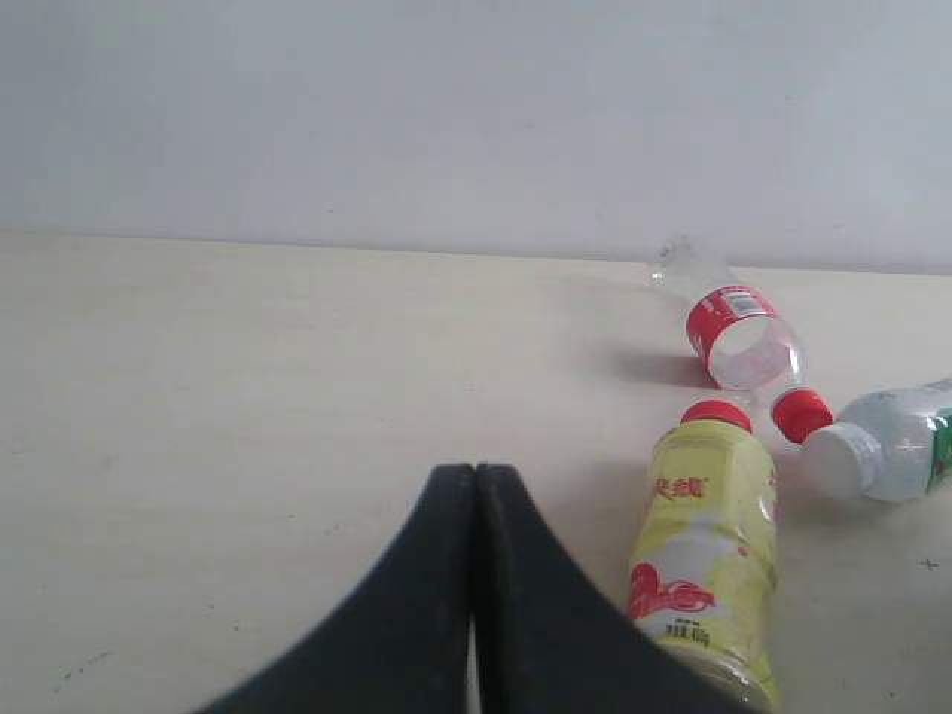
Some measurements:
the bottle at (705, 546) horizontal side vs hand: right
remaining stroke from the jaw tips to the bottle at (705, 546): 15.8 cm
